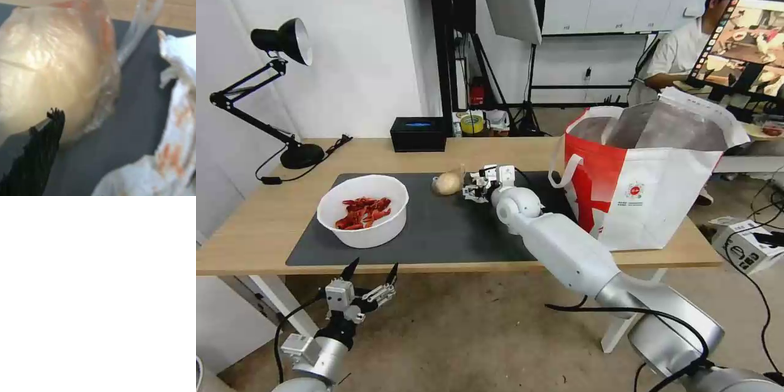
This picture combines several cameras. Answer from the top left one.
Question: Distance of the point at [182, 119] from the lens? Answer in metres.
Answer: 0.107 metres.

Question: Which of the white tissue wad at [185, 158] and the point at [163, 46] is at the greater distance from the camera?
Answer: The point at [163, 46].

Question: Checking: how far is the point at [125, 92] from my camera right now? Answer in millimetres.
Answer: 157 millimetres.

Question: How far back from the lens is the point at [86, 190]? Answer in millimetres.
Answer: 126 millimetres.

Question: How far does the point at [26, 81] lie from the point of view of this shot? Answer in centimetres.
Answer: 12.0 centimetres.

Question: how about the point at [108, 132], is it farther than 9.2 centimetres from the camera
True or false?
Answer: True.

